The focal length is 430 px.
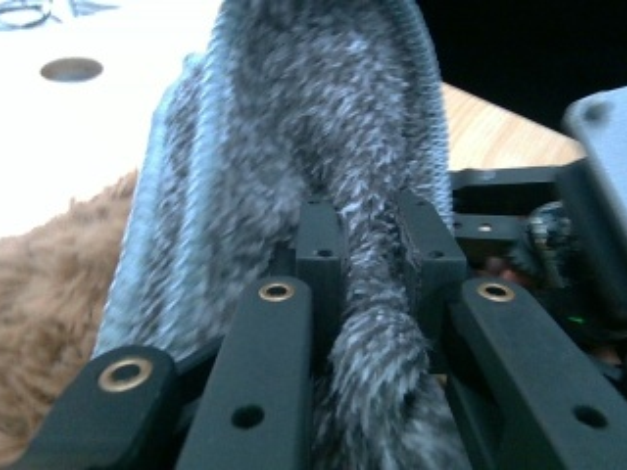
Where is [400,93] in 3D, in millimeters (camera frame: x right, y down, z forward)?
(29, -48, 141)

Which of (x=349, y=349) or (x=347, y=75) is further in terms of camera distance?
(x=347, y=75)

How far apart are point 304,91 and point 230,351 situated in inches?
3.79

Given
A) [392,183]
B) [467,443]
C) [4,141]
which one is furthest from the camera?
[4,141]

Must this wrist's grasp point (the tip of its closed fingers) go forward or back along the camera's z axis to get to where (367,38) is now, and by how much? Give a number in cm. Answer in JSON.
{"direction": "forward", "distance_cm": 3.6}

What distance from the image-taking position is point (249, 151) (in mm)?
117

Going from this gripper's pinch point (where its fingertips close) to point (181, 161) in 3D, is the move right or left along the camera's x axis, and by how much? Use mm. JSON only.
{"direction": "left", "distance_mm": 45}

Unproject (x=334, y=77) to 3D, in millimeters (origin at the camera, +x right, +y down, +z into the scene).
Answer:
(7, -51, 136)

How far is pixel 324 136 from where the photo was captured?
0.419 ft

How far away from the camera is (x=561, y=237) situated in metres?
0.13

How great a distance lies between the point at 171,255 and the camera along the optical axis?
10.1 centimetres

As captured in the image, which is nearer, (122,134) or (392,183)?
(392,183)

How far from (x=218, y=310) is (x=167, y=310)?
0.036ft

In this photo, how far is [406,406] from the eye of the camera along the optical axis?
0.07 meters

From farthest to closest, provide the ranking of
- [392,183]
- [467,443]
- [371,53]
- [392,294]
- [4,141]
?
1. [4,141]
2. [371,53]
3. [392,183]
4. [392,294]
5. [467,443]

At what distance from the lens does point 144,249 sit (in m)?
0.10

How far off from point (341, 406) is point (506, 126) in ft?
1.27

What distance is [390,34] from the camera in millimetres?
148

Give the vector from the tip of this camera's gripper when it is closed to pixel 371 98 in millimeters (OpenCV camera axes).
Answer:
(8, -39, 27)

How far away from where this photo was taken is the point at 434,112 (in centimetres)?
14.2

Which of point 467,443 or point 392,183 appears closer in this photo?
point 467,443

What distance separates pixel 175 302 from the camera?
0.10 meters

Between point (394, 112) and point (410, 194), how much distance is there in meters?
0.04

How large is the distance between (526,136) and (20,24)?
19.56 inches

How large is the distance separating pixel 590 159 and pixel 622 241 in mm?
21

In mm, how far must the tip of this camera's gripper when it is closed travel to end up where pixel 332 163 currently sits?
23

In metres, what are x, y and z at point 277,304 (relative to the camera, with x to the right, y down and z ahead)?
(-0.006, 0.012, 0.072)
